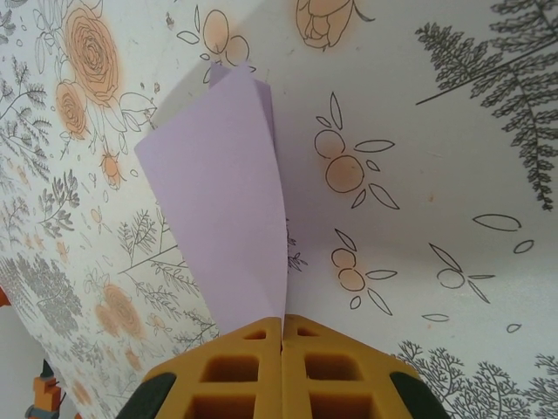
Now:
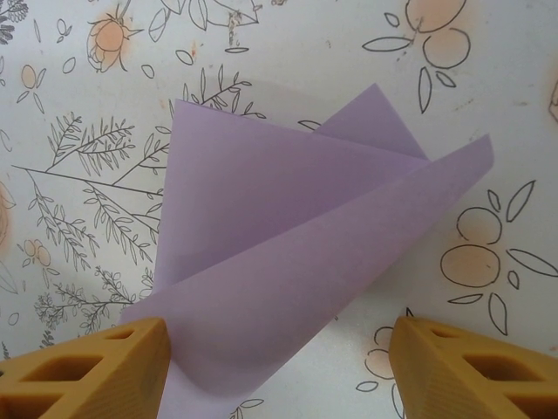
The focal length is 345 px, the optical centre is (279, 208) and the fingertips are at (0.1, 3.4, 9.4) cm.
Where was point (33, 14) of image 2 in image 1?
[79, 179]
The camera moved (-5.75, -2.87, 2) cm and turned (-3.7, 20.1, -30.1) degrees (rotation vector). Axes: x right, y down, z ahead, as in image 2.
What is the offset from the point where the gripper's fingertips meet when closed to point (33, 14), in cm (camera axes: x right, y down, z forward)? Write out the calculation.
In image 1: (79, 179)
Lens distortion: small
Without the rotation = (79, 179) rotated by (3.7, -20.1, 30.1) degrees = (-64, -25)
Parallax in x = -64 - 33 = -97 px
Pixels from centre = -64 - 279 = -343 px
Depth = (focal length × move right - pixels from centre × move ahead) / parallax = (345 × (-5.75) - (-343) × 2) / (-97) = (-1983.75 - (-686)) / (-97) = -1297.75 / (-97) = 13.4 cm
Right of the camera ≈ -9.7 cm
Down from the camera ≈ -7.7 cm
From the fingertips = (right, down, depth) - fingertips = (-9.7, -7.7, 13.4) - (0.1, 3.4, 9.4) = (-9.8, -11.1, 4.0) cm
If I closed now, would that point be between the fingertips? no
